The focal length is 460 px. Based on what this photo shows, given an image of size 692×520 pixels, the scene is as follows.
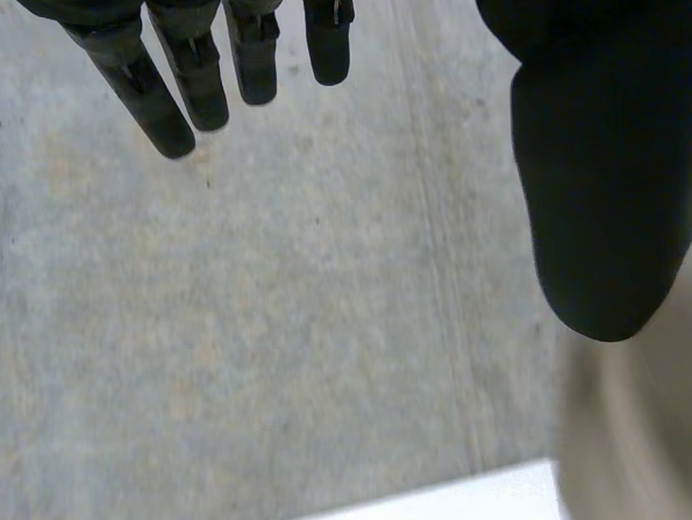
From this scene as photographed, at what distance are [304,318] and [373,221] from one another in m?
0.133

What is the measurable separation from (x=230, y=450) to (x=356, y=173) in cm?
33.1

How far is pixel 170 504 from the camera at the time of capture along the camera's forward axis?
1.561 feet

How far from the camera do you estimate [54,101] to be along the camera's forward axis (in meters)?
0.474

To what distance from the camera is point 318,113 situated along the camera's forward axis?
1.678 ft

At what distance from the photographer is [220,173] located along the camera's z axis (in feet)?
1.623

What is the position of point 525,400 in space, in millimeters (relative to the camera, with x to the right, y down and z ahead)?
(210, 165, 533)

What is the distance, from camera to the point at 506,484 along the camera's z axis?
0.496 m

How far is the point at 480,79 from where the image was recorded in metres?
0.540

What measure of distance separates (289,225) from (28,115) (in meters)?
0.293

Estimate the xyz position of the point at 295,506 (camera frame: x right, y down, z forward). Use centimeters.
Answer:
(-5.4, 26.8, 49.2)

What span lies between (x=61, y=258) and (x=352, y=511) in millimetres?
408

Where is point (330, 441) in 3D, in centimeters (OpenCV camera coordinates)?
(-1.7, 20.0, 50.1)

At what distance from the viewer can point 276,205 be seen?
0.501 m

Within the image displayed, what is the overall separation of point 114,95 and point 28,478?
0.405 metres

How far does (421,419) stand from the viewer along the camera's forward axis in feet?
1.691

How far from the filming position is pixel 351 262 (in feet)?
1.674

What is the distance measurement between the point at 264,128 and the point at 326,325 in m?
0.227
